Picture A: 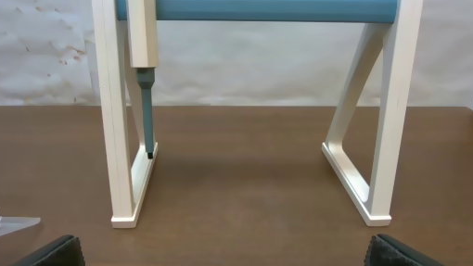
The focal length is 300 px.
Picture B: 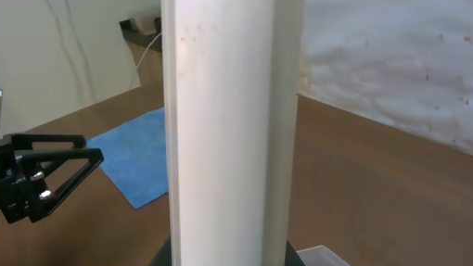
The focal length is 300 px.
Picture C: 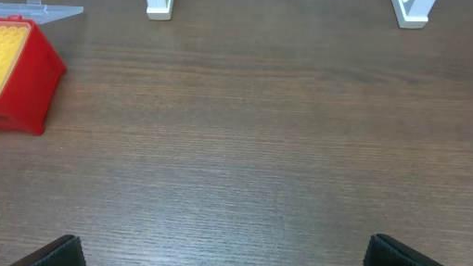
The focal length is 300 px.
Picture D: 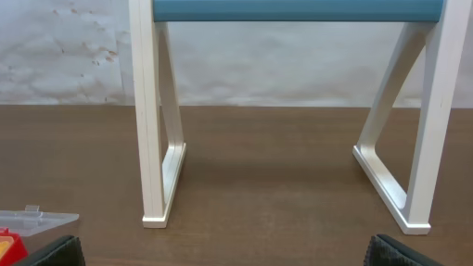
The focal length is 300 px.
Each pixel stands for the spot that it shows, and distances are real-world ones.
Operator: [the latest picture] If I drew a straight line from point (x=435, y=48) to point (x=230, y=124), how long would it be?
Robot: About 33.5 centimetres, straight-line.
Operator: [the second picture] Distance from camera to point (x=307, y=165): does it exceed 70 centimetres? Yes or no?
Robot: no
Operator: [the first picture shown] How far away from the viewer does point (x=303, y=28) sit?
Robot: Looks like 57.8 centimetres.
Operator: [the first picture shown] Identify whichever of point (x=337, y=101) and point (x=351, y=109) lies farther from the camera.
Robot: The farther one is point (x=337, y=101).
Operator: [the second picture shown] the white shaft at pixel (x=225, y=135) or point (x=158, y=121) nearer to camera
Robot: That's the white shaft at pixel (x=225, y=135).
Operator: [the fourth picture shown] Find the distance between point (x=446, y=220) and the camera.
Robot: Its depth is about 35.0 centimetres.
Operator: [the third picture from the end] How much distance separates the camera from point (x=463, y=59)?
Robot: The depth is 49.1 centimetres.
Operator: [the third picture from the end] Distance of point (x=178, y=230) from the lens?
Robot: The depth is 6.1 centimetres.
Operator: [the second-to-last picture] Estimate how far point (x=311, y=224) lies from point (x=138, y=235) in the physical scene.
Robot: 14.2 centimetres
